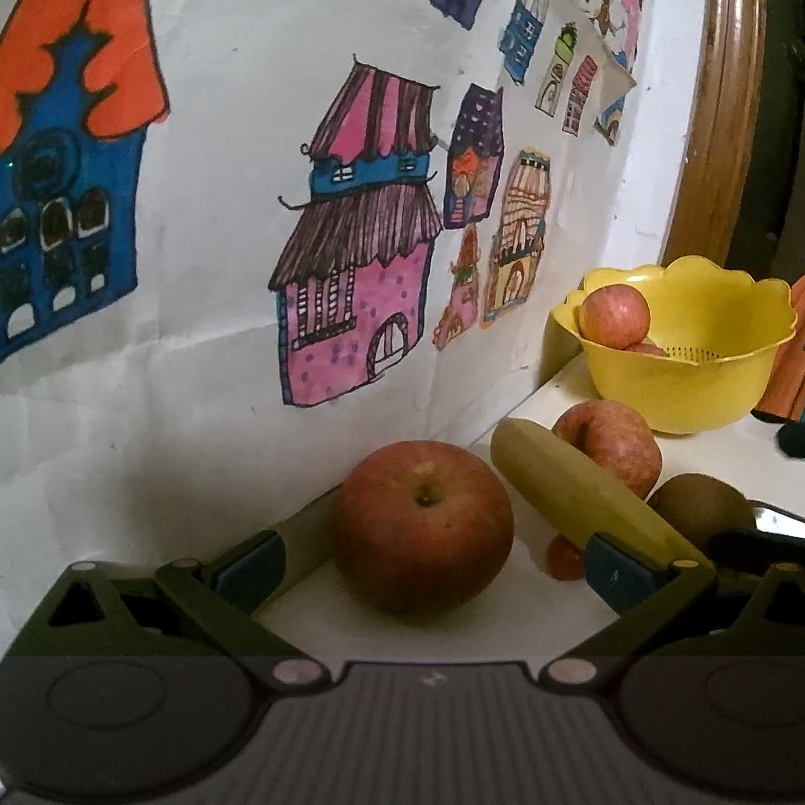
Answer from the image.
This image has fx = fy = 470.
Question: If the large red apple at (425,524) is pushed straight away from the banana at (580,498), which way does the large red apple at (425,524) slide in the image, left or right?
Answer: left

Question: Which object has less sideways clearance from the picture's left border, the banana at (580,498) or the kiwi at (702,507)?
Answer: the banana

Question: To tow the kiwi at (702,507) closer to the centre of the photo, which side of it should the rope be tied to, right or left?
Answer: left

